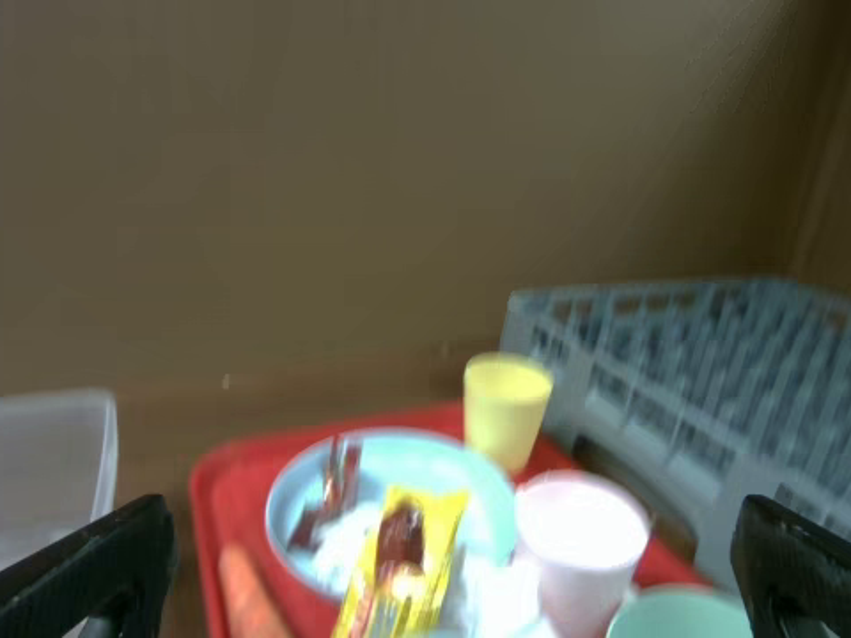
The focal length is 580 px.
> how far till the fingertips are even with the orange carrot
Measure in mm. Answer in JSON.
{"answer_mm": 165}
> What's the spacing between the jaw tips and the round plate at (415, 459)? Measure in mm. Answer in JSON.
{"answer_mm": 413}
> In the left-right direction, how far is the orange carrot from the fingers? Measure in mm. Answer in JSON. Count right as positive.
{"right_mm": -128}
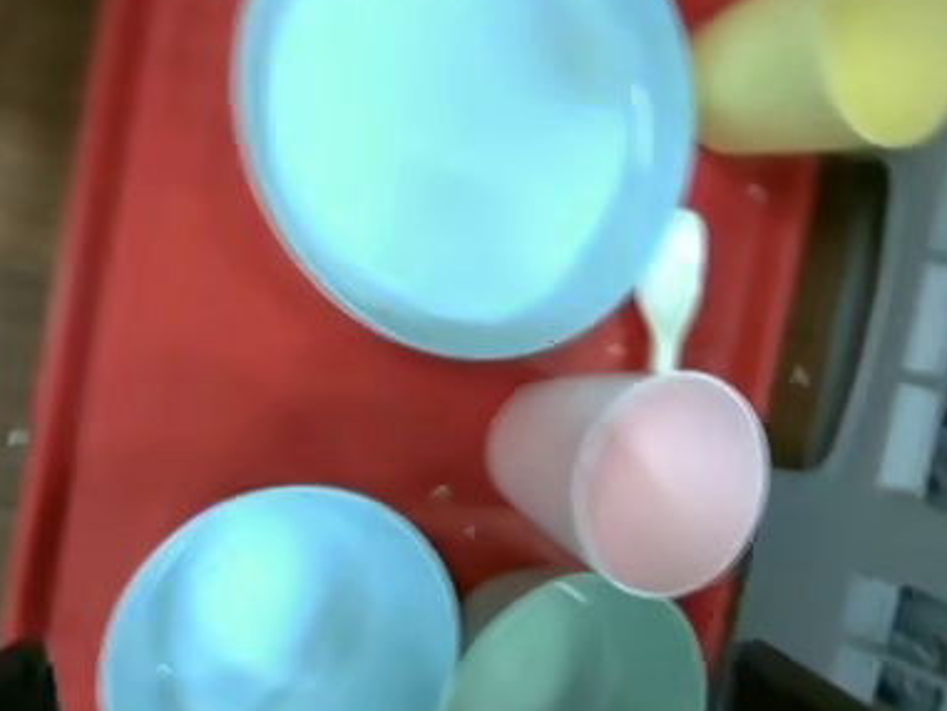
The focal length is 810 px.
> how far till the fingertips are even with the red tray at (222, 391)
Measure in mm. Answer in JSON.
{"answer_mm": 193}
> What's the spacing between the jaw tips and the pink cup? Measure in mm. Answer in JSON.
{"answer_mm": 237}
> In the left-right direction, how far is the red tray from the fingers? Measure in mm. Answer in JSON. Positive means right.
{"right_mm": -63}
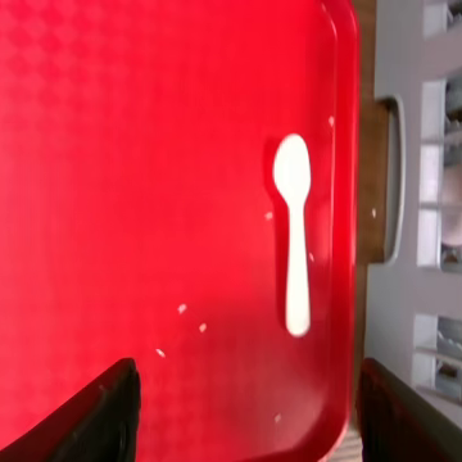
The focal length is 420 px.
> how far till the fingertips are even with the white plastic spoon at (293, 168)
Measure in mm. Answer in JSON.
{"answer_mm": 248}
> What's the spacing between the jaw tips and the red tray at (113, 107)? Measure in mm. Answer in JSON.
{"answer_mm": 240}
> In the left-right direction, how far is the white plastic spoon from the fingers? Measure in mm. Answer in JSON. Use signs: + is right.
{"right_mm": 33}
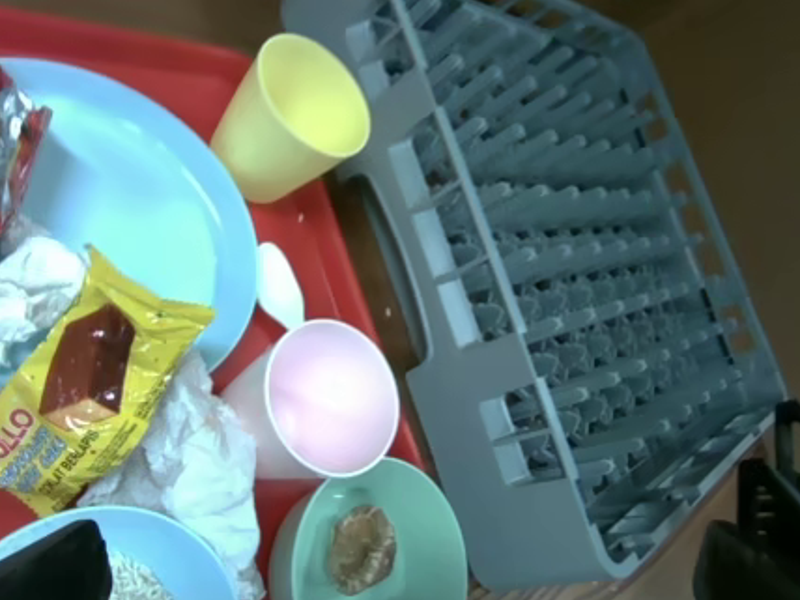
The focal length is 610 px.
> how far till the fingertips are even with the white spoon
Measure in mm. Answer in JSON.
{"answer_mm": 278}
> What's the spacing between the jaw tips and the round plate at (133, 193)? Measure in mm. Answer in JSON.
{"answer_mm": 308}
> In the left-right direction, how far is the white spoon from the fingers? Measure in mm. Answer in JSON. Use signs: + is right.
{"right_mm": -78}
